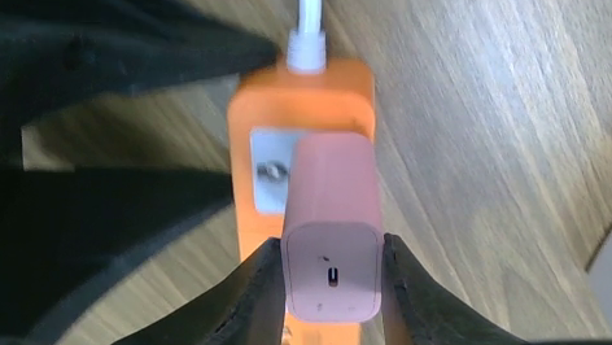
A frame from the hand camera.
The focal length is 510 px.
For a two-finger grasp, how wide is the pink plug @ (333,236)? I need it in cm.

~2.6 centimetres

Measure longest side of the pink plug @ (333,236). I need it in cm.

~5.7 centimetres

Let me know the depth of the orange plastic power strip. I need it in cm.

~16.6 centimetres

